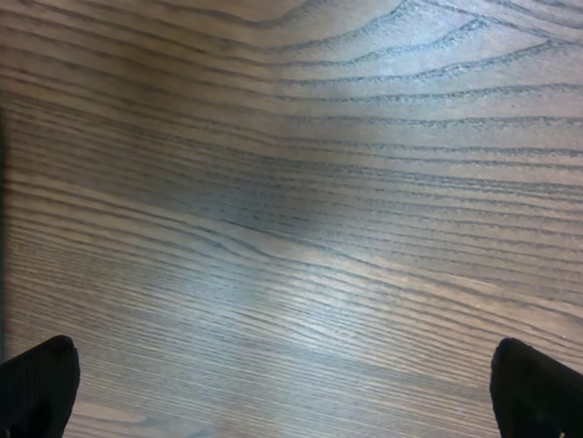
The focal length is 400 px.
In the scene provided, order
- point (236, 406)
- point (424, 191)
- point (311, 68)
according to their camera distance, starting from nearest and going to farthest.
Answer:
point (311, 68) < point (424, 191) < point (236, 406)

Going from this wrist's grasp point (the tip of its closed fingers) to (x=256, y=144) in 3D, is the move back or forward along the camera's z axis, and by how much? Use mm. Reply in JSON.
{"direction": "forward", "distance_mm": 102}

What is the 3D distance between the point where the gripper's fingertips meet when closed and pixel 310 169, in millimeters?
122

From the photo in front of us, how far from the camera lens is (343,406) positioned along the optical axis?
0.266m

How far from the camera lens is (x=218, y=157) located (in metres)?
0.200

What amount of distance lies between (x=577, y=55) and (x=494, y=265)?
107mm

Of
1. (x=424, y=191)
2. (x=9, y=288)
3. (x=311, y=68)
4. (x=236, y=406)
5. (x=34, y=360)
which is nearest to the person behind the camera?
(x=34, y=360)

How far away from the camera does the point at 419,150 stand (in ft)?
0.638

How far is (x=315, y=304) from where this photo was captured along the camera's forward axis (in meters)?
0.233

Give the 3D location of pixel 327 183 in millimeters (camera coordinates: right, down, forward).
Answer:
(18, -18, 203)

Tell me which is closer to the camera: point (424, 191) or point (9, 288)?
point (424, 191)

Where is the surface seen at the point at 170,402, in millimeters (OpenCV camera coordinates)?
(-85, 128, 272)

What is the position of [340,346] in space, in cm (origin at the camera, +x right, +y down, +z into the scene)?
(3.0, 7.9, 24.5)

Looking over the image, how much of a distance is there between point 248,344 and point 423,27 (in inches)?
7.81

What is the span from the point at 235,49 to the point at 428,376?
22.2 centimetres

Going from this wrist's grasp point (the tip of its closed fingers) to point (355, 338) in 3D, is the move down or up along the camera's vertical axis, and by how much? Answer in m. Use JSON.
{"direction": "down", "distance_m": 0.039}

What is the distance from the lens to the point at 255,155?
199 mm

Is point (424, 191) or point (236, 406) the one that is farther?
point (236, 406)

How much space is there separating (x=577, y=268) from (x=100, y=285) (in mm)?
272

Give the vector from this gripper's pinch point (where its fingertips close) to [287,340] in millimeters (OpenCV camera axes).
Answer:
(1, 41, 150)

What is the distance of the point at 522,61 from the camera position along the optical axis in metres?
0.177

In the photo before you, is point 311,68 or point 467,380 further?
point 467,380

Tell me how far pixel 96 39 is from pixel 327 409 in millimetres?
257

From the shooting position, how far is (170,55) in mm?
181

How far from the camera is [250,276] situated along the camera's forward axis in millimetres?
228

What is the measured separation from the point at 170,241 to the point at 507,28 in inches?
7.61

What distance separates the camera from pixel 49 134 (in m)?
0.199
